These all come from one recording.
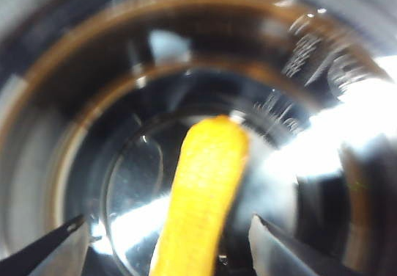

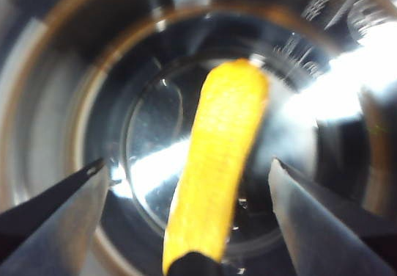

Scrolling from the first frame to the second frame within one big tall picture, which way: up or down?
down
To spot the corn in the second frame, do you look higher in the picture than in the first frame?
yes
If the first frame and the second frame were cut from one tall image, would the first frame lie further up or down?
up
